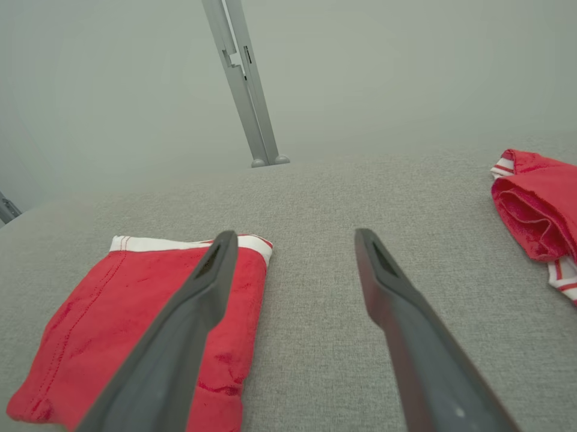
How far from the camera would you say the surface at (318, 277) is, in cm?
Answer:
Maybe 25.5 cm.
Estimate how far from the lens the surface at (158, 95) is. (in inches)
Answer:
The camera is 28.5 in from the surface at (158, 95).
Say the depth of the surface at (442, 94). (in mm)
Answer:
It's roughly 631 mm from the lens.
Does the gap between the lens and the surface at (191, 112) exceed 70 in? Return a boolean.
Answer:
false
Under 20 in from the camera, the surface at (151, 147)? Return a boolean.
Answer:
false
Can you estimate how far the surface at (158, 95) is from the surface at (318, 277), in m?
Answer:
Roughly 0.682 m in a straight line.
